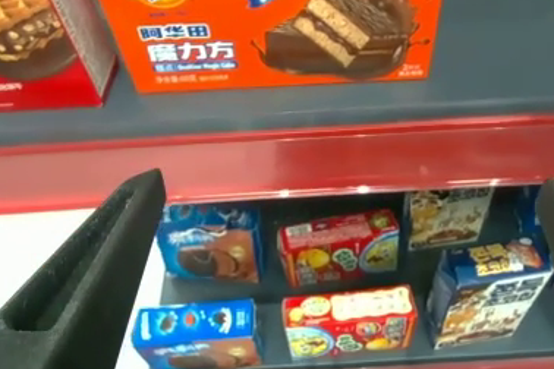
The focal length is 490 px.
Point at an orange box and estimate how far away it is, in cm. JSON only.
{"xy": [287, 16], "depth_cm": 24.6}
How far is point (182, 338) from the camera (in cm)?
54.3
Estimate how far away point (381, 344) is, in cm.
59.4
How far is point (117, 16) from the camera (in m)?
0.247
